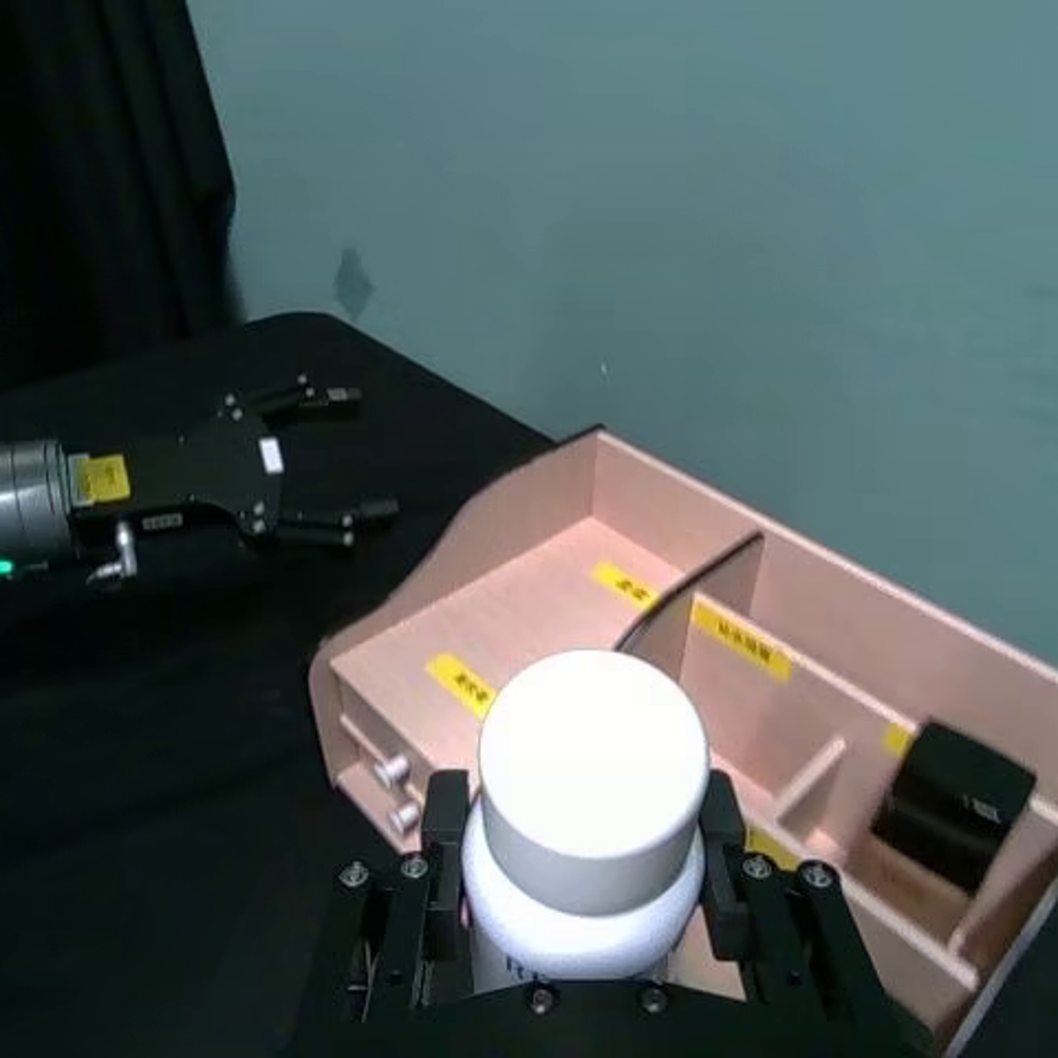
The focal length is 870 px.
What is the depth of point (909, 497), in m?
0.504
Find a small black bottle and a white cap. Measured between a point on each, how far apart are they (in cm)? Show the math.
Small black bottle: at (953, 805), depth: about 26.9 cm
White cap: at (587, 761), depth: about 12.6 cm
Offset across the image: about 13.3 cm
Depth offset = 26.9 - 12.6 = 14.3 cm
Distance = sqrt(offset across the image^2 + depth offset^2) = sqrt(13.3^2 + 14.3^2) = 19.5 cm
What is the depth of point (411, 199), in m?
0.733
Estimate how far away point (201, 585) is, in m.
0.558
